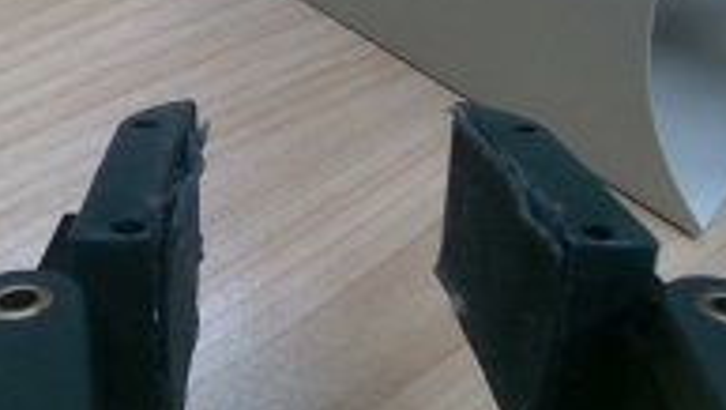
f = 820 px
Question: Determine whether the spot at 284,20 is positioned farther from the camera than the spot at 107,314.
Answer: yes

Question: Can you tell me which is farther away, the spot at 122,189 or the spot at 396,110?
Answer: the spot at 396,110

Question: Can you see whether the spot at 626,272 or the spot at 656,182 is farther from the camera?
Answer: the spot at 656,182

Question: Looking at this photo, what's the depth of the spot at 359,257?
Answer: about 0.16 m

